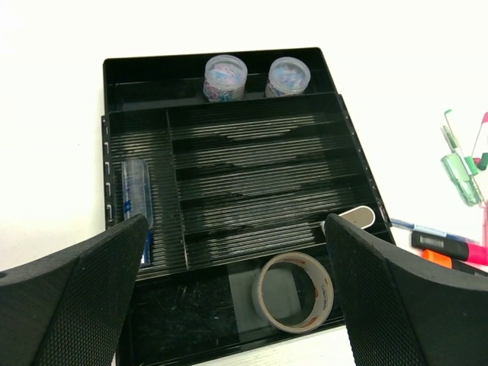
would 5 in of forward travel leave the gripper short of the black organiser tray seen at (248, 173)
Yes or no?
Yes.
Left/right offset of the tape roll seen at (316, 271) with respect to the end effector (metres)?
Right 0.087 m.
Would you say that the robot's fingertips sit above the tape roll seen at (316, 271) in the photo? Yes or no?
Yes.
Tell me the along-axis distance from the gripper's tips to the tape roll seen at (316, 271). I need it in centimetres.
7.5 cm.
